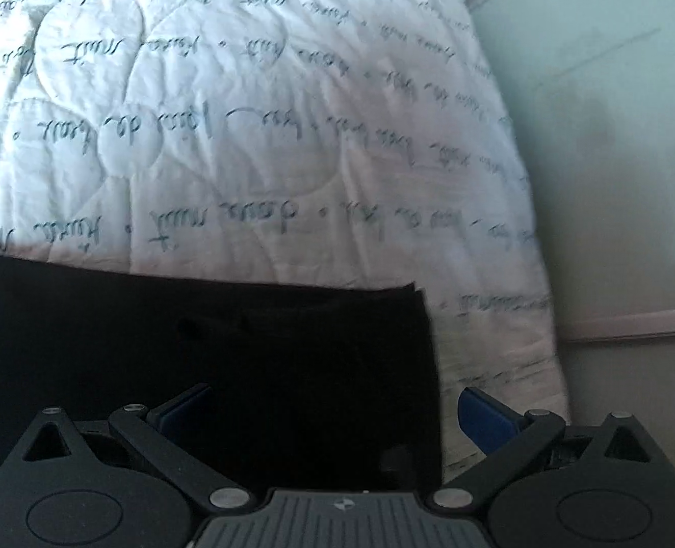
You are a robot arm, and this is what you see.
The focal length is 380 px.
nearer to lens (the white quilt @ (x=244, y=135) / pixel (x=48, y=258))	pixel (x=48, y=258)
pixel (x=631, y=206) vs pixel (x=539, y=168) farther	pixel (x=539, y=168)
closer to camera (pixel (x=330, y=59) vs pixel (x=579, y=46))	pixel (x=330, y=59)
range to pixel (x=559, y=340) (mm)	563
